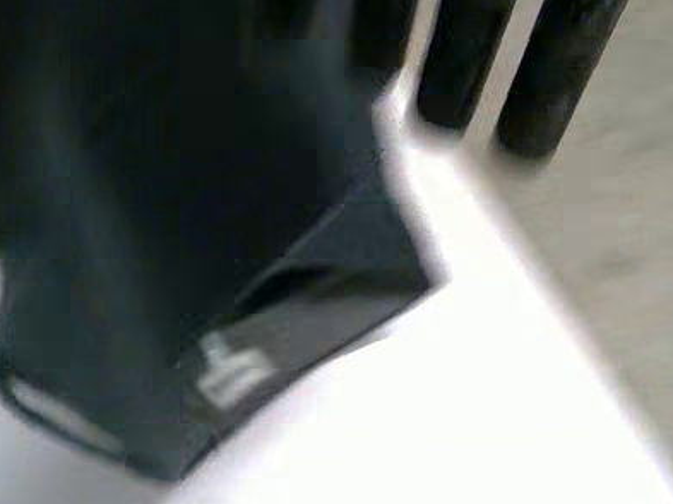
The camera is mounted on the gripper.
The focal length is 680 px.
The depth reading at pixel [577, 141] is 69.4 centimeters.
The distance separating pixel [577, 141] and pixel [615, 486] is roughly 32.5 centimeters.
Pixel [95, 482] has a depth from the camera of 27.3 centimeters.
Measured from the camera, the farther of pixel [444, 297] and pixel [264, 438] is pixel [444, 297].
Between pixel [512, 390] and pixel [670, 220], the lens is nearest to pixel [512, 390].
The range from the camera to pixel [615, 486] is 58.2 centimeters.
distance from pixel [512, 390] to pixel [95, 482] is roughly 36.8 centimeters
